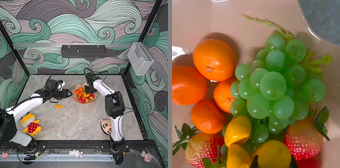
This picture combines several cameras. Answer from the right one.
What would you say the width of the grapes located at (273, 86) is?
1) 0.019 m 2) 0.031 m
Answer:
1)
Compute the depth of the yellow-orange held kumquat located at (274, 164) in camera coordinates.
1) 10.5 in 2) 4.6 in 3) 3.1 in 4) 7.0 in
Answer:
3)
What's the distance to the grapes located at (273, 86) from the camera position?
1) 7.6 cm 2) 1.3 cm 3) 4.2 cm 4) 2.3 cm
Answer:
1)
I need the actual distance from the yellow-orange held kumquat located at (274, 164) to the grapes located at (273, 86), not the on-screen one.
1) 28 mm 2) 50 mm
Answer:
2)
